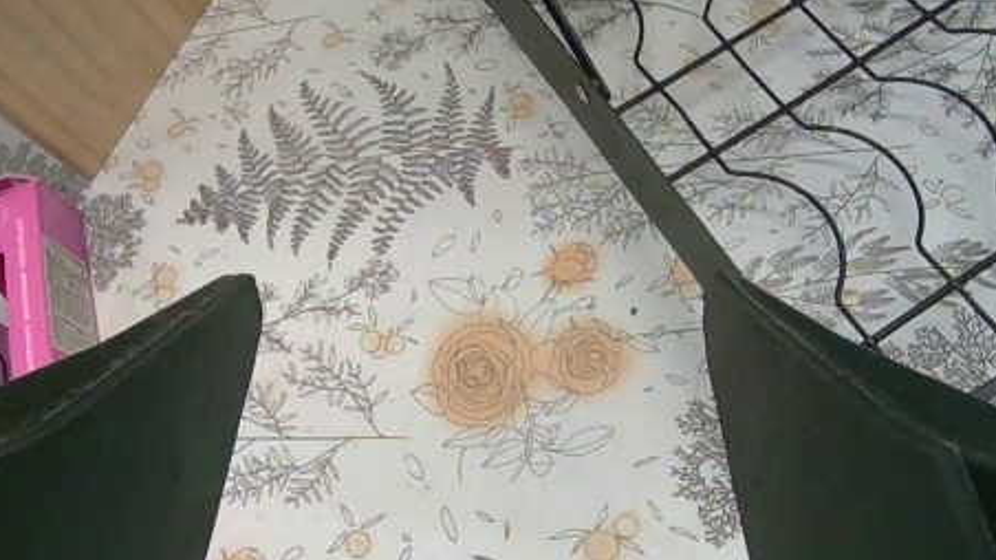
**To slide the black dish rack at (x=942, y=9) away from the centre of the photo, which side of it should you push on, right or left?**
Left

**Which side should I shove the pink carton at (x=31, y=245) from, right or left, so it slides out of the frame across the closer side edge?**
Right

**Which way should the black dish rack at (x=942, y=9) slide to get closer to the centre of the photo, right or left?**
Left

